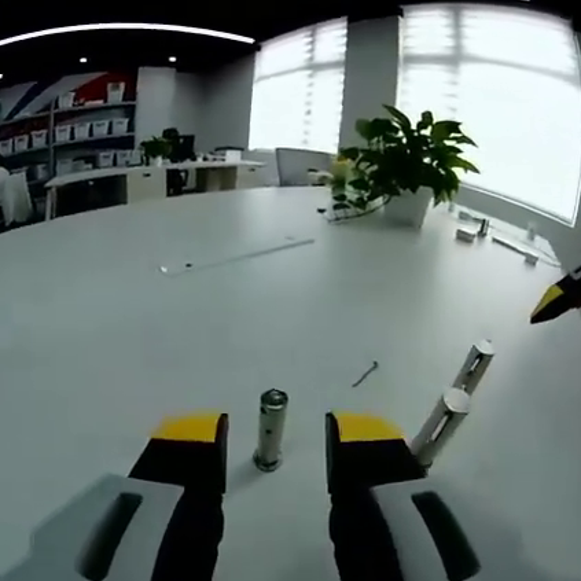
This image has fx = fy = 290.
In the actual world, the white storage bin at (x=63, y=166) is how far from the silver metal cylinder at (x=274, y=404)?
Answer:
518.8 centimeters
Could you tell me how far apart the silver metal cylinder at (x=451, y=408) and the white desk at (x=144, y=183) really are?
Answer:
290.3 centimeters
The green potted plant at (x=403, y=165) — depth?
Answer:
69.8 centimeters
